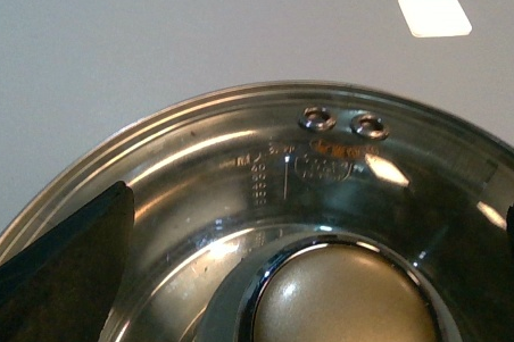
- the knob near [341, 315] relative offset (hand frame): 4 mm to the right; 12 mm down; 20 mm back
